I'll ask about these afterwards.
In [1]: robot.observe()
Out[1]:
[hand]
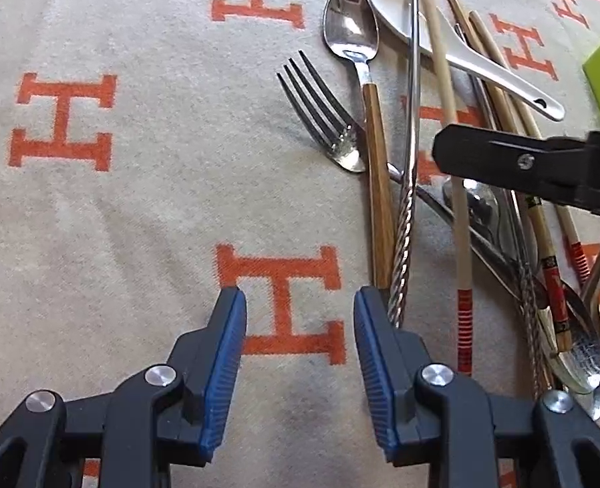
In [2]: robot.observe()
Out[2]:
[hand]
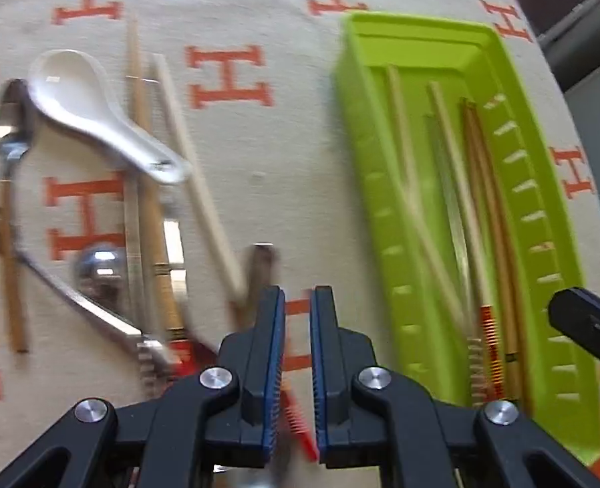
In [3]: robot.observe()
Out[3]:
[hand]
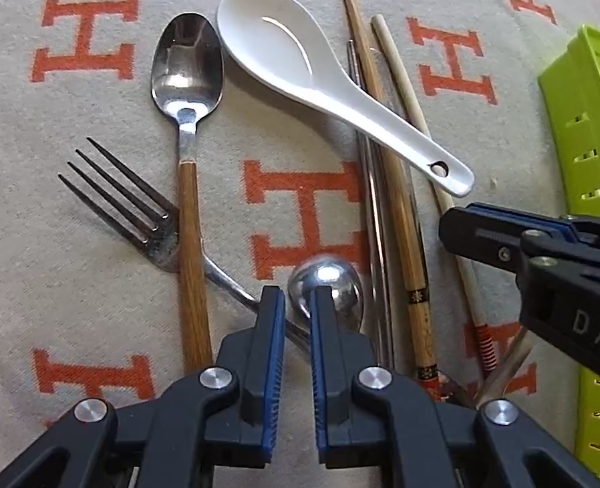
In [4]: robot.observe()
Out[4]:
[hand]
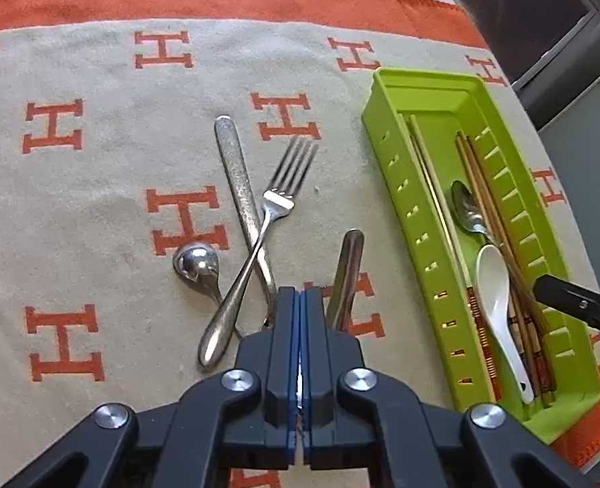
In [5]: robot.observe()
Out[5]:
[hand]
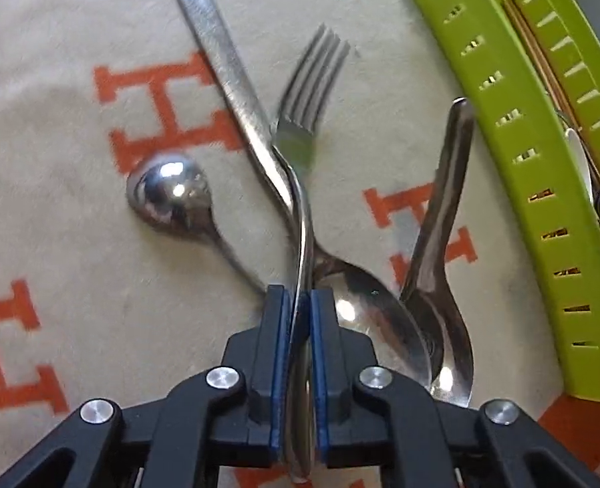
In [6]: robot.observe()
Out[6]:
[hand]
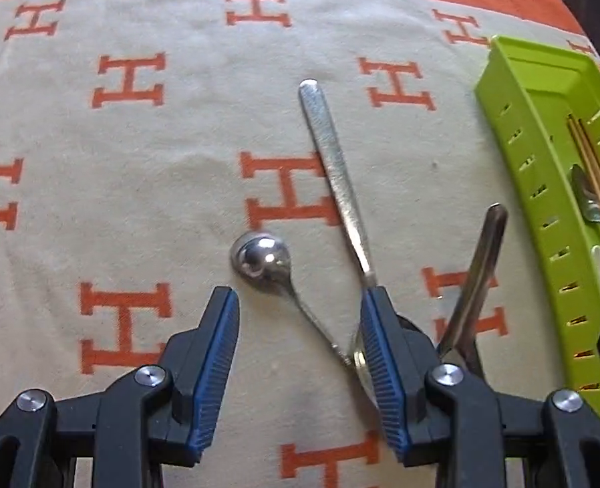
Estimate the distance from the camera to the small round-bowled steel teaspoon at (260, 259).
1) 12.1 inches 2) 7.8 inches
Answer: 2
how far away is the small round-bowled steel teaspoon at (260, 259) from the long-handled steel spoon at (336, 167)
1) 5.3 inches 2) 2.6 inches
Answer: 2
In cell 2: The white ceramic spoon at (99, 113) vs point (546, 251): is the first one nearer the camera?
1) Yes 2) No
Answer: 1
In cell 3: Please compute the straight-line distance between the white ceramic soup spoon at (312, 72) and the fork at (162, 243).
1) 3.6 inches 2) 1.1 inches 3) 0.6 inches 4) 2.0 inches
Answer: 1
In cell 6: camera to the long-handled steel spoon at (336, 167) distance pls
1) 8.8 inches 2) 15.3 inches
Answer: 1
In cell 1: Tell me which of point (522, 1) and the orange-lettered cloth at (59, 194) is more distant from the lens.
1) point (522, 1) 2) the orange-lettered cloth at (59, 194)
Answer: 1
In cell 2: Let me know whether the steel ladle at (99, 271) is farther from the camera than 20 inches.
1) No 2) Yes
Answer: 1
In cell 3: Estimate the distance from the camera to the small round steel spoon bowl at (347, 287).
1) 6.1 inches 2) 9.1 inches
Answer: 1
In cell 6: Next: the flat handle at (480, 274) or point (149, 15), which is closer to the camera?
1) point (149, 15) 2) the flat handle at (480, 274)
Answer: 2
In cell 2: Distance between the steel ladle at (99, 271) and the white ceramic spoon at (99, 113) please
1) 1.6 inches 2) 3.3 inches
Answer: 2
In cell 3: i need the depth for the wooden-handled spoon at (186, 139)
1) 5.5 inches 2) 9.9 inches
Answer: 1
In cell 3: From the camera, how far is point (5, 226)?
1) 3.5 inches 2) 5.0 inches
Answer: 2
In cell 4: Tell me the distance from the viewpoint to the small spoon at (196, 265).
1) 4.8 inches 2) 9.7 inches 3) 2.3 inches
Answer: 2
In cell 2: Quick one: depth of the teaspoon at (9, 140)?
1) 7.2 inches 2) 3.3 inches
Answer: 1
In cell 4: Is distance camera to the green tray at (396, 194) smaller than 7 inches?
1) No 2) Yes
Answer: 1
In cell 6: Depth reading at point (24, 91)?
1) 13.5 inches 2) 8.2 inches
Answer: 2
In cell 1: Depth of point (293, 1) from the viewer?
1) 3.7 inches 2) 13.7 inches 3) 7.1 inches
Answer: 3
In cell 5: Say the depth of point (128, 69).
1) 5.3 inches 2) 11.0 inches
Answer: 1
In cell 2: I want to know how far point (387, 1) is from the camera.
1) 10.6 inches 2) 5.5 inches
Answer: 1
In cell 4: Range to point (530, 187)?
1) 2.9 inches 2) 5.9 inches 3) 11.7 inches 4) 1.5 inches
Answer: 3
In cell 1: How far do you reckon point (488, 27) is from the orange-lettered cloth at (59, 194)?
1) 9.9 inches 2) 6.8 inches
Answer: 1
